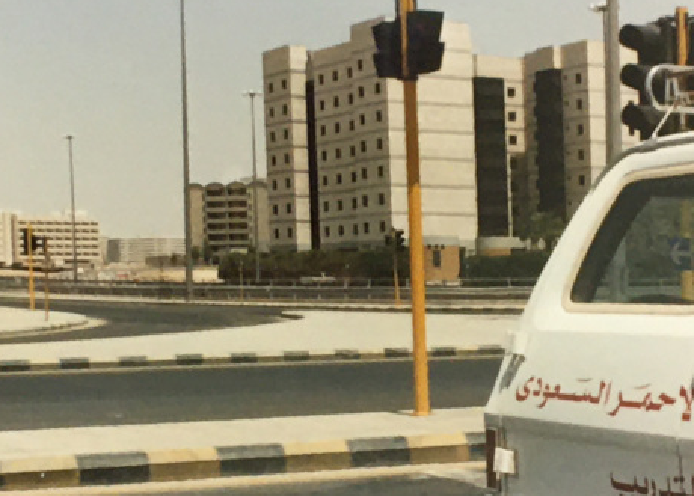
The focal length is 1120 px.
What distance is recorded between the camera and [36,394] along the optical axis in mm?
14253

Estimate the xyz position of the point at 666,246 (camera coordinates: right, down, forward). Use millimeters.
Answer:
(961, -4, 3395)

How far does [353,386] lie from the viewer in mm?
14904

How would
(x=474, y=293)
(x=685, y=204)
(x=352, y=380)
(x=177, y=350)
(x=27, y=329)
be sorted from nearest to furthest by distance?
(x=685, y=204) → (x=352, y=380) → (x=177, y=350) → (x=27, y=329) → (x=474, y=293)

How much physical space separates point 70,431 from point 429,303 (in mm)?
37566

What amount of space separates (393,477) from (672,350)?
5.34 metres

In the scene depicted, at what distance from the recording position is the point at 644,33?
9.51m

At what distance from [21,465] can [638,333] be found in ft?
19.9

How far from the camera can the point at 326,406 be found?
12782 millimetres

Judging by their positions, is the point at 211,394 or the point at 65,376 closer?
the point at 211,394

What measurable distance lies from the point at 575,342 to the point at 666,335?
13.2 inches

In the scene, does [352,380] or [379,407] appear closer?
[379,407]

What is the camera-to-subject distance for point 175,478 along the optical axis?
332 inches

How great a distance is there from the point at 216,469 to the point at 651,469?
579cm

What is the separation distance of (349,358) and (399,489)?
12096 millimetres

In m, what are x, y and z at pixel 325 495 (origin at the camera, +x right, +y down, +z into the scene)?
(-0.15, 1.69, 7.65)

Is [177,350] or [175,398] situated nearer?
[175,398]

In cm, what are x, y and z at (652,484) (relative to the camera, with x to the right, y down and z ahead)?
(86, 67, 319)

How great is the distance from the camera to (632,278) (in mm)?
3553

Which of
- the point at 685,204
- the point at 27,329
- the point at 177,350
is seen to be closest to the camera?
the point at 685,204

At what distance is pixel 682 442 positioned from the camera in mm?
3068

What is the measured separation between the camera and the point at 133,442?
9367mm

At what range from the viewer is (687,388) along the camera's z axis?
3075 mm
